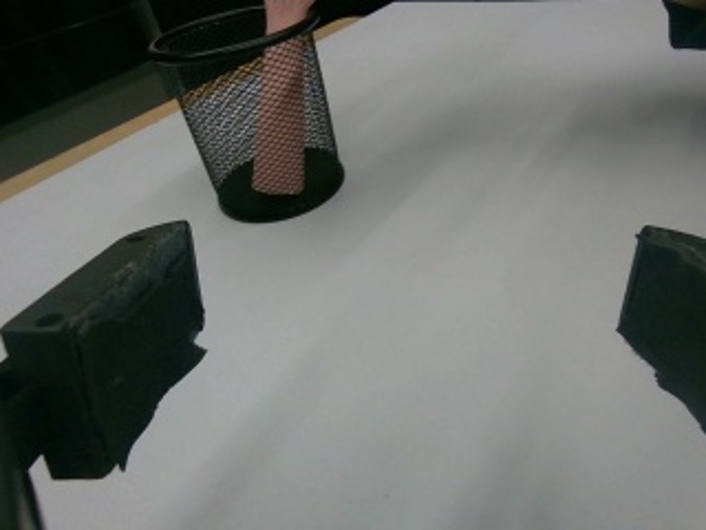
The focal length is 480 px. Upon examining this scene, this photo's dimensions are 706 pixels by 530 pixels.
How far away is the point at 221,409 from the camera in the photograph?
0.622 feet

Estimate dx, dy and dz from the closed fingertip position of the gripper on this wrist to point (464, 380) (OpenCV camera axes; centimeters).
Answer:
(2.7, 4.2, 6.8)

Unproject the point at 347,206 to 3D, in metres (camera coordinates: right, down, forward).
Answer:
(-0.003, -0.035, 0.288)

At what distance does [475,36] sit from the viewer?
518 millimetres

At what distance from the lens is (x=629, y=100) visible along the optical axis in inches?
13.29

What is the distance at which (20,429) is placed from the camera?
0.06m

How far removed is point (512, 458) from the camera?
0.499 ft

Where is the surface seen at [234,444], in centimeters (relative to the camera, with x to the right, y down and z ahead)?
(-4.3, 6.5, 17.6)

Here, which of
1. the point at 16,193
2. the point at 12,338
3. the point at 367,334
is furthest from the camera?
the point at 16,193

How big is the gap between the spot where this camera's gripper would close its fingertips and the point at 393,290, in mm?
115

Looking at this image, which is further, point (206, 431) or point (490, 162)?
point (490, 162)

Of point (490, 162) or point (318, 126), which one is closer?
point (318, 126)

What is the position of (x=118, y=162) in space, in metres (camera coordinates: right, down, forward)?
(-0.193, -0.084, 0.403)

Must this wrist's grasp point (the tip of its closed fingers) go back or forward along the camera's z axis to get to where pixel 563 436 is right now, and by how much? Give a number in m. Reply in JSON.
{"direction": "forward", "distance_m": 0.043}

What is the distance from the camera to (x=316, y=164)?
287 millimetres

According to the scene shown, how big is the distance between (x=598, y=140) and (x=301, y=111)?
19.1 cm

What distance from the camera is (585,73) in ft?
1.28

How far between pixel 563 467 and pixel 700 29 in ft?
0.93

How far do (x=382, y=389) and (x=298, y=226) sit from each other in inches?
5.07

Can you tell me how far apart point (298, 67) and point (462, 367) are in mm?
173

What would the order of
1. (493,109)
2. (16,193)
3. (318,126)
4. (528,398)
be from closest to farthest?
(528,398) → (318,126) → (493,109) → (16,193)

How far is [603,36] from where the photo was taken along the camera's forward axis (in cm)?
45.8

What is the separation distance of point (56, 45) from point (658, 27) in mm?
1705

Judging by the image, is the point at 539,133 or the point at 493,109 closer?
the point at 539,133

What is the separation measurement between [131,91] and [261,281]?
1.76 m

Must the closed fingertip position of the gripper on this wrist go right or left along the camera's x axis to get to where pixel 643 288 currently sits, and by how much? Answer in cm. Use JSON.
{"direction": "right", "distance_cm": 3.7}

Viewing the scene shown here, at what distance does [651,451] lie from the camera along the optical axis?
14.5 cm
